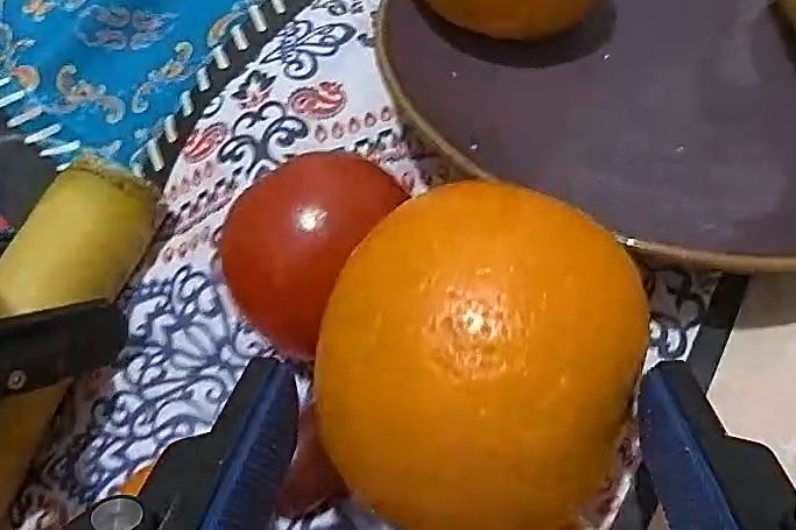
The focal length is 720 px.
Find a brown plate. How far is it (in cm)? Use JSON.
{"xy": [674, 117], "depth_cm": 19.6}
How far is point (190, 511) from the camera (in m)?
0.078
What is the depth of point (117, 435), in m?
0.161
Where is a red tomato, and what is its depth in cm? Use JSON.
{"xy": [298, 221], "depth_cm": 14.7}
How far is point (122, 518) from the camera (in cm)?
7.4
